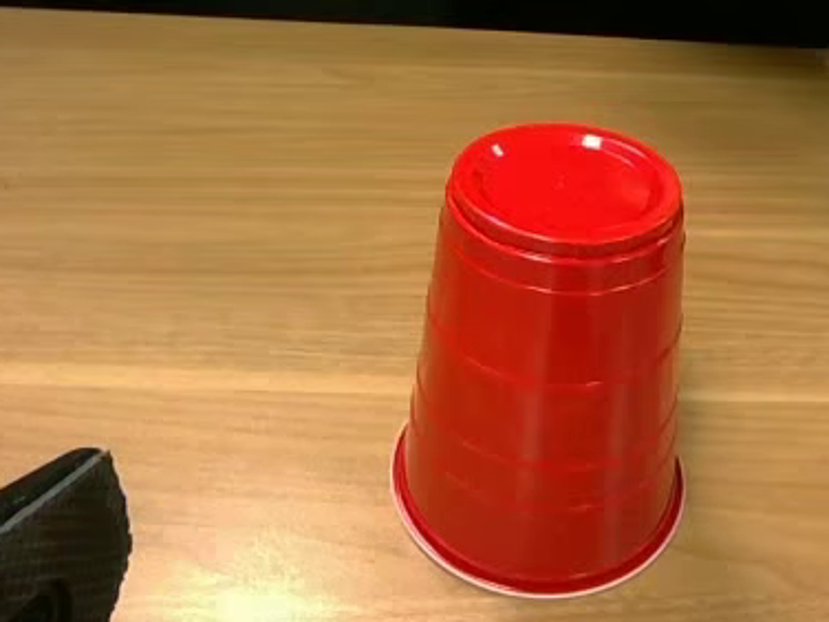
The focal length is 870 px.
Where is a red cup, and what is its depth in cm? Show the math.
Pixel: (539, 477)
Edge pixels: (537, 126), (537, 596)
Apparent size = 596 - 126 = 470 px
Real size ≈ 13.6 cm
Distance = focal length * real size / apparent size = 870 * 13.6 / 470 = 25.2 cm
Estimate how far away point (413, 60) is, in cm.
56.9
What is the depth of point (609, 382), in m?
0.221
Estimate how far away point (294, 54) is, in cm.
56.7
